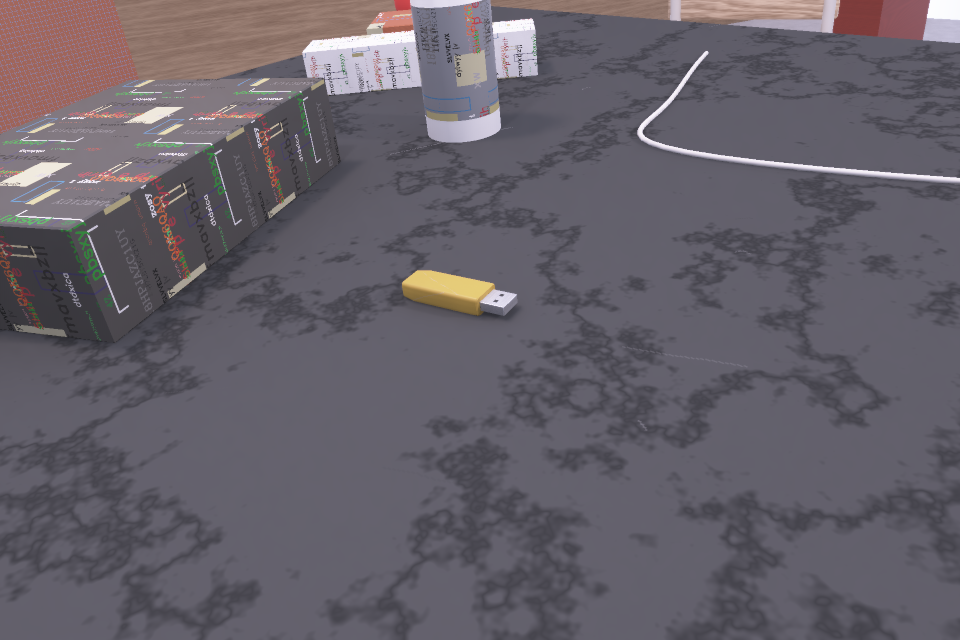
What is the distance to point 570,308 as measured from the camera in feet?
1.099

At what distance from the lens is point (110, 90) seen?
52.0 centimetres

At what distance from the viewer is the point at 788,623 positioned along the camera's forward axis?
7.71 inches

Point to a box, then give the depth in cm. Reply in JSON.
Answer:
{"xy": [147, 194], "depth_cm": 35.8}

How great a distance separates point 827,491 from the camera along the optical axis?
23.2cm

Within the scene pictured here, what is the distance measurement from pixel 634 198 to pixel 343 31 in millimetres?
3907

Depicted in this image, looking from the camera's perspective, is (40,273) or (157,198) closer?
(40,273)

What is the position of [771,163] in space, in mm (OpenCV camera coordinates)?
(166, -89, 442)

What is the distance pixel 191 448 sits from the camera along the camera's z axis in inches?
10.98

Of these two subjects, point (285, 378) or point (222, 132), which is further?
point (222, 132)

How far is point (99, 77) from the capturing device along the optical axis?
2.160 metres

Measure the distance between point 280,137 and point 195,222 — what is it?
9.0cm

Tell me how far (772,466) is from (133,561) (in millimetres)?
199

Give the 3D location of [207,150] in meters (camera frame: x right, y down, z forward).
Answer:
(-0.138, -0.086, 0.394)

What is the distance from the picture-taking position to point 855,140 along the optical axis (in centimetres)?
46.7

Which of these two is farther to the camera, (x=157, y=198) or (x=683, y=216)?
(x=683, y=216)

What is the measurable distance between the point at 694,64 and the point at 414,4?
0.833ft

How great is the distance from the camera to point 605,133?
521mm
